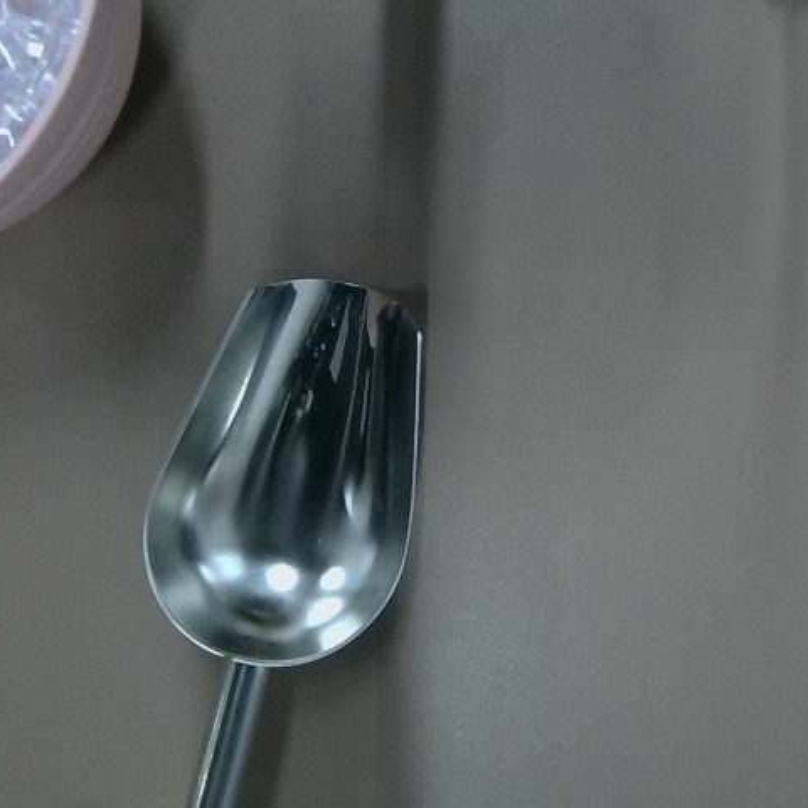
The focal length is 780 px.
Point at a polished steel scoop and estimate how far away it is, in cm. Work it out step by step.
Pixel: (281, 489)
Endpoints: (153, 490), (391, 596)
Size in pixels = sqrt((391 - 153)^2 + (596 - 490)^2) = 261 px
Actual size: about 9.9 cm
Distance = focal length * actual size / size in pixels = 780 * 9.9 / 261 = 29.6 cm
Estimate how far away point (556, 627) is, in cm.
33.2
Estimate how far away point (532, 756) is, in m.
0.34
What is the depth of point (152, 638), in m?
0.33
